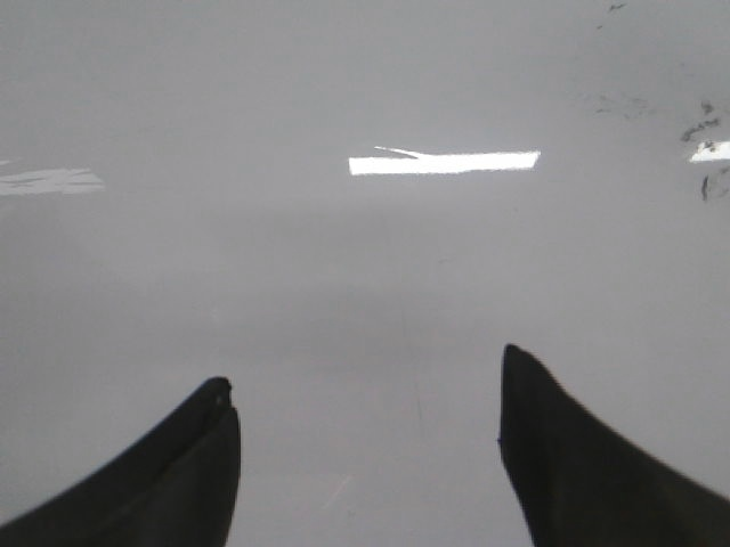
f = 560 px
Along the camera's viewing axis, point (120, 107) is thirty-six centimetres out.
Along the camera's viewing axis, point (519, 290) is thirty-five centimetres out.
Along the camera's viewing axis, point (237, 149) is thirty-five centimetres out.
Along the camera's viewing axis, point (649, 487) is seven centimetres out.
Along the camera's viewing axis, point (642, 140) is thirty-four centimetres out.
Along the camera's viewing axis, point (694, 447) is thirty-five centimetres out.
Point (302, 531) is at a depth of thirty-eight centimetres.
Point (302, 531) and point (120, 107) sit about thirty centimetres from each other.
